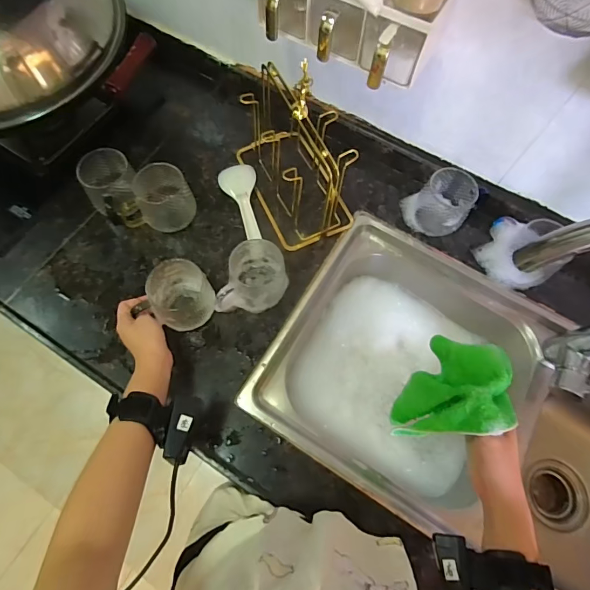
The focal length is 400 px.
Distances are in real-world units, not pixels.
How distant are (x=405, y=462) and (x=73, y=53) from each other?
84.9 cm

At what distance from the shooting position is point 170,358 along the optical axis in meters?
0.52

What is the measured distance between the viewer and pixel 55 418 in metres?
1.43

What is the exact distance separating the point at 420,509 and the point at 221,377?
0.33m

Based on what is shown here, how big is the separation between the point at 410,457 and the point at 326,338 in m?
0.24

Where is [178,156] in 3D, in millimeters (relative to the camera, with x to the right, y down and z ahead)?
(-213, -254, 708)

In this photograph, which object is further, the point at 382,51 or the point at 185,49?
the point at 185,49

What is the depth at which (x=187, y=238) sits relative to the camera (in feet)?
2.16

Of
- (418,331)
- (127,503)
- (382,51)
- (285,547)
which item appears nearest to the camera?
(285,547)

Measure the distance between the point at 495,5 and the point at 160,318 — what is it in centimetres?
58.8

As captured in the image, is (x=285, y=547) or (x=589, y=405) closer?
(x=285, y=547)

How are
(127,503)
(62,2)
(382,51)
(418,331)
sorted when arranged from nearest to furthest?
(127,503), (382,51), (62,2), (418,331)

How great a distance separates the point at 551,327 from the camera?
26.30 inches

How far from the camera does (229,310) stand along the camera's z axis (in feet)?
2.00

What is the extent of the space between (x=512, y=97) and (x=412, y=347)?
1.442 ft

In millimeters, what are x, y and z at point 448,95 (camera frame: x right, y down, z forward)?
(231, -300, 580)

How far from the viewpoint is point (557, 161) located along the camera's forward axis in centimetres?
58.5

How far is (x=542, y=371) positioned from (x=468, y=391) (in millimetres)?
318

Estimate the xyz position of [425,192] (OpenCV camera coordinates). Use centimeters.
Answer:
(21.7, -17.1, 65.6)

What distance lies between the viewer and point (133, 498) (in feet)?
1.28

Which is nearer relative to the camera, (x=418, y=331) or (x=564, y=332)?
(x=564, y=332)

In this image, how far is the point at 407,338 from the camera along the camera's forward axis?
2.491ft

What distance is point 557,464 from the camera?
772 millimetres
